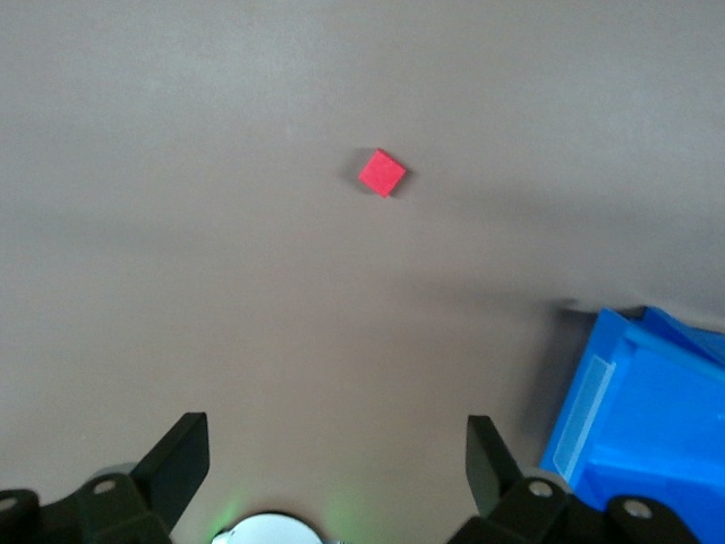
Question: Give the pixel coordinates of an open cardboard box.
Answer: Not visible.

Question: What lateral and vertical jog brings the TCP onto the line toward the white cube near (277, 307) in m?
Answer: Not in view.

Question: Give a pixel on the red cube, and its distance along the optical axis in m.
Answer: (383, 172), 0.419 m

